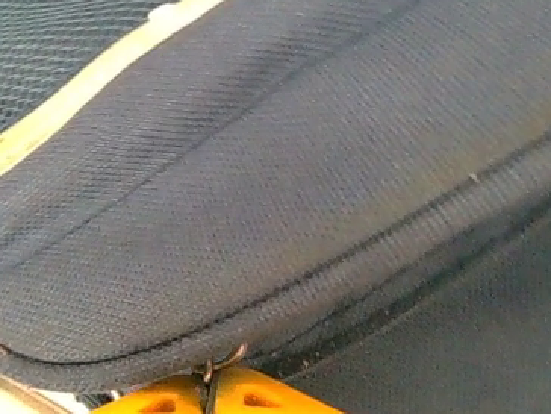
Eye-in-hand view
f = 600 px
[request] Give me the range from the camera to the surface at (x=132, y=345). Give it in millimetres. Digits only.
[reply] 82
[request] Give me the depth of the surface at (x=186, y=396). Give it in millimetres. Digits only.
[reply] 81
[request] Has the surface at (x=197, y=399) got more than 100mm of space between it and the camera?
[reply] No.
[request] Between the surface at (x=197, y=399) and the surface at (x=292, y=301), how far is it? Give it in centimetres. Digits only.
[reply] 1.8
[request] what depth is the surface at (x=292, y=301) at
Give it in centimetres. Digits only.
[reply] 8.3
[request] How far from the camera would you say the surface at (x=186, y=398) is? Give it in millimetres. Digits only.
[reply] 81
